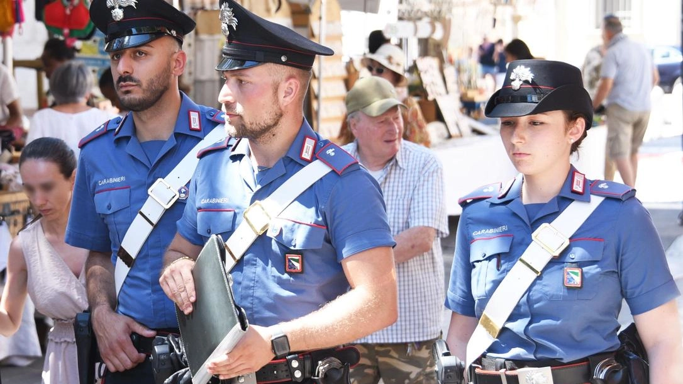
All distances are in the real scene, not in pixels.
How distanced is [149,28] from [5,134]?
4499 mm

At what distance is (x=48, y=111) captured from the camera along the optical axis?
611 cm

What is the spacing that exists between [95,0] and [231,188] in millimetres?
1136

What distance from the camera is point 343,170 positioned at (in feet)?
8.38

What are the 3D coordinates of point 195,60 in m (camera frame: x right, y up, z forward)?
(-1.19, 1.07, 7.20)

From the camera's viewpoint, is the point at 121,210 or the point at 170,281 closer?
the point at 170,281

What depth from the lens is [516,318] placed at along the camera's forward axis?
8.99 feet

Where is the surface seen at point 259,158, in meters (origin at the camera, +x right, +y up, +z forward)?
(-0.25, 0.10, 2.68)

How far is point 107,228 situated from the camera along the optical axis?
3262 mm

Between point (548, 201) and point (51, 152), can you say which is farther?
point (51, 152)

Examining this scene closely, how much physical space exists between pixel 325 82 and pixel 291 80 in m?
5.19

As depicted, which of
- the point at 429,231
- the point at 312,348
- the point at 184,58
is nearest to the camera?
the point at 312,348

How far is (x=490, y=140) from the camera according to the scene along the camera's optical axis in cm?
992

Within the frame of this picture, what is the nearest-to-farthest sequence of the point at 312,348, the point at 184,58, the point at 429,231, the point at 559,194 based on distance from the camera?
the point at 312,348 < the point at 559,194 < the point at 184,58 < the point at 429,231

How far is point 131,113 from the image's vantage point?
131 inches

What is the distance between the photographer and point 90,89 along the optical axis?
20.7 feet

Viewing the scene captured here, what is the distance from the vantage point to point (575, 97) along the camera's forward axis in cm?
283

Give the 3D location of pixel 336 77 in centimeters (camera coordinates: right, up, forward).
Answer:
(-4, 102, 786)

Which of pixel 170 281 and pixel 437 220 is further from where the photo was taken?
pixel 437 220

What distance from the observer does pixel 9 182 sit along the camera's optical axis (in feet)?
20.5

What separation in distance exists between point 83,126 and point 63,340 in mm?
2676

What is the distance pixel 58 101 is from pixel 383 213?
168 inches

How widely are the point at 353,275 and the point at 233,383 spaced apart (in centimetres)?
44
